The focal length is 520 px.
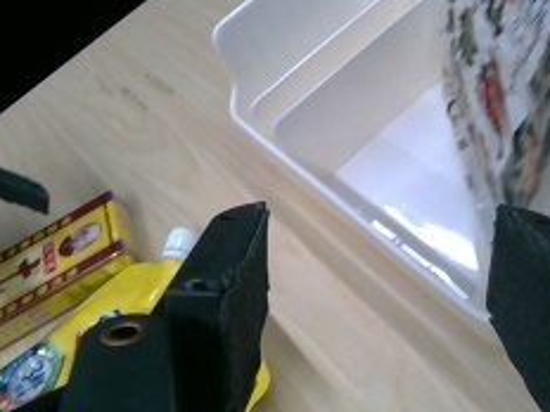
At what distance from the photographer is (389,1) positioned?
306 millimetres

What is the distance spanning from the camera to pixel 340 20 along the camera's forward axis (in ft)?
1.088

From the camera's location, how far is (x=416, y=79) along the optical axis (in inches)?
12.50

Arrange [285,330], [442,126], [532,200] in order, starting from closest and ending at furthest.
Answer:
1. [532,200]
2. [285,330]
3. [442,126]

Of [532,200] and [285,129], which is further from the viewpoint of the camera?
[285,129]

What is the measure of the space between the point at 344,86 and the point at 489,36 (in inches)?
4.08

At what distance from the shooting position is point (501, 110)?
19.2 centimetres

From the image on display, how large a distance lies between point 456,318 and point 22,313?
26.1cm

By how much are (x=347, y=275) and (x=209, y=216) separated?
110mm

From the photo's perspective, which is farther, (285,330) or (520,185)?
(285,330)

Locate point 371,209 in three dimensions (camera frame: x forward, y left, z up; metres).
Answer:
(0.299, -0.057, -0.002)

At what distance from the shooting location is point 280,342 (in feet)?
0.904

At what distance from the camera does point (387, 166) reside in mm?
311

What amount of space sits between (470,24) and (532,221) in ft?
0.517

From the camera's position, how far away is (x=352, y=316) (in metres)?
0.266

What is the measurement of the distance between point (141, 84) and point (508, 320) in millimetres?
436

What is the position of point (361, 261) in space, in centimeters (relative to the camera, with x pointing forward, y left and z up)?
(28.2, -4.8, -3.1)

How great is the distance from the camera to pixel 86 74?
521mm

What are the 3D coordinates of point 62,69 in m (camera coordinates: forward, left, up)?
(0.547, 0.214, 0.139)

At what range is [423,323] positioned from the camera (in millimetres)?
248

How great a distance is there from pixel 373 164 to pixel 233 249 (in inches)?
9.62

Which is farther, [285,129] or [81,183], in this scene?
[81,183]

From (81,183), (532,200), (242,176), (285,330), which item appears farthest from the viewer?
(81,183)
